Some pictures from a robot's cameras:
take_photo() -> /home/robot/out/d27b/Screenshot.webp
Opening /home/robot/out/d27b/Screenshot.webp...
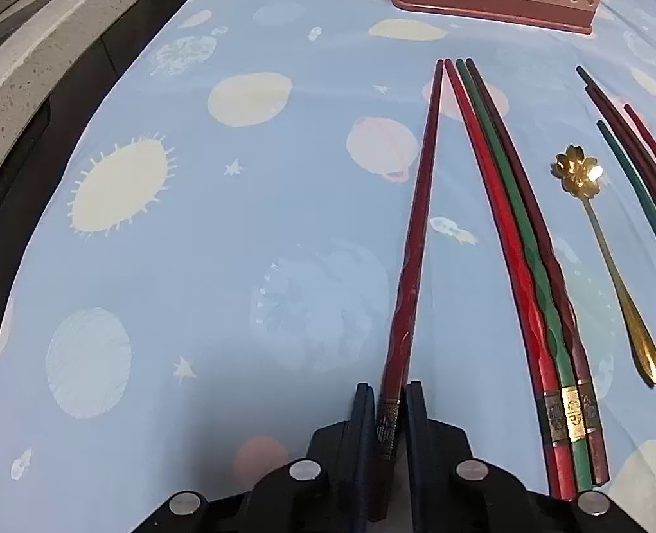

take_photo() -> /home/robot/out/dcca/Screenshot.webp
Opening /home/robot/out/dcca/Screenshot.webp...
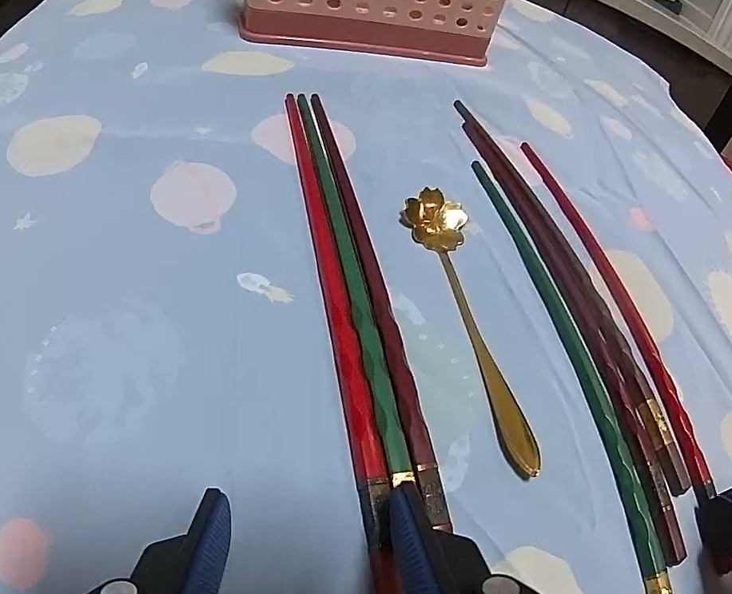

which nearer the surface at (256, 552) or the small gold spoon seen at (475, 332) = surface at (256, 552)
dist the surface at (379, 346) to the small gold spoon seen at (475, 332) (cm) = 3.8
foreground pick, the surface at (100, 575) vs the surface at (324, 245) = surface at (100, 575)
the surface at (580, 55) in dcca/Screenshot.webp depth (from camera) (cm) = 45.9
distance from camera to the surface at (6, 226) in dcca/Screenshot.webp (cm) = 15.9
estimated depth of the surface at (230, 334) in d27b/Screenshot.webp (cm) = 14.0
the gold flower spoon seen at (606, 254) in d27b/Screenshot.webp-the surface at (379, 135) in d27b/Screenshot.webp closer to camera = gold flower spoon seen at (606, 254) in d27b/Screenshot.webp
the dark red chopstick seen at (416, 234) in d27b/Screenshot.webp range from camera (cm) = 15.4
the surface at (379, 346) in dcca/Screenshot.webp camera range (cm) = 15.8
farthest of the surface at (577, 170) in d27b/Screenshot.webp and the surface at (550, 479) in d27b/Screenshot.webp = surface at (577, 170) in d27b/Screenshot.webp
